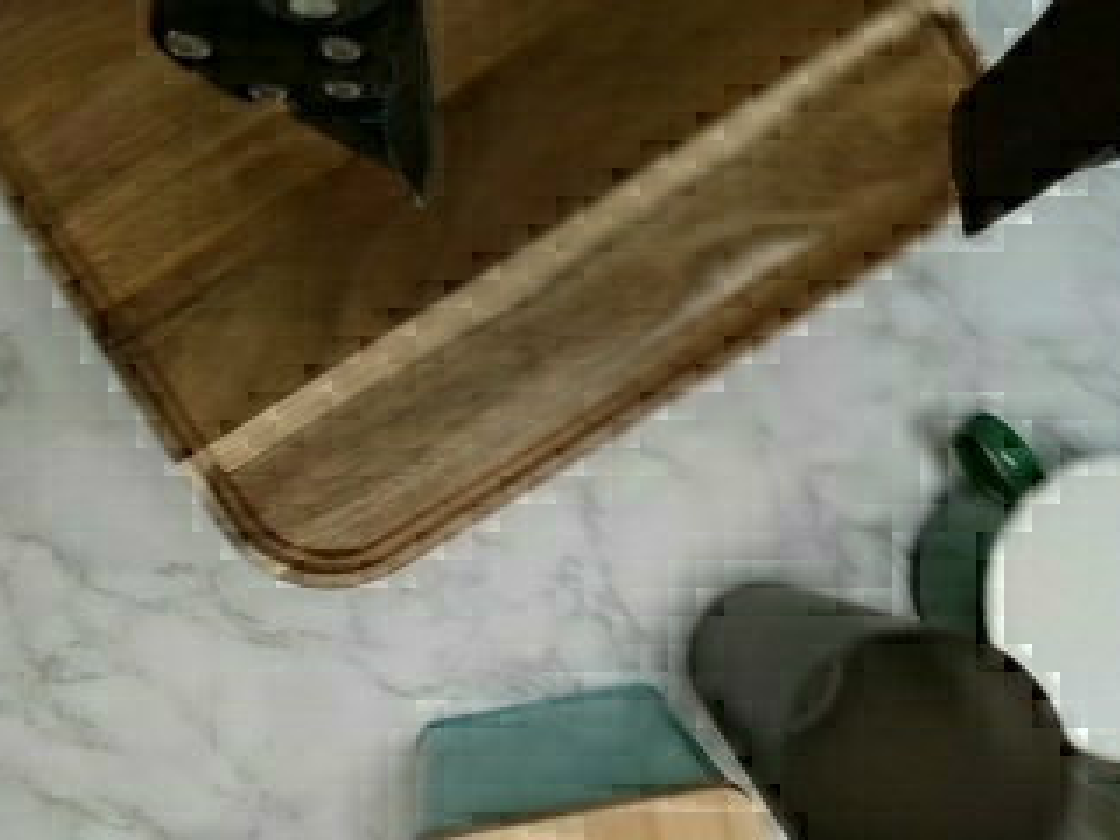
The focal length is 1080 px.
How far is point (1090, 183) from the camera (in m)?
0.49
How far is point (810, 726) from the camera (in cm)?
46.4
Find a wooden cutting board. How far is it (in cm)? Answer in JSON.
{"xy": [379, 355], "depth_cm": 47.2}
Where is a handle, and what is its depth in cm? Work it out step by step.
Pixel: (995, 460)
Endpoints: (962, 427), (1024, 488)
Size in pixels = √((1024 − 962)² + (488 − 427)²) = 87 px
Physical size ≈ 3.4 cm
Depth = focal length × physical size ÷ size in pixels = 1080 × 3.4 ÷ 87 = 42.2 cm
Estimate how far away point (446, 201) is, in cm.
47.1
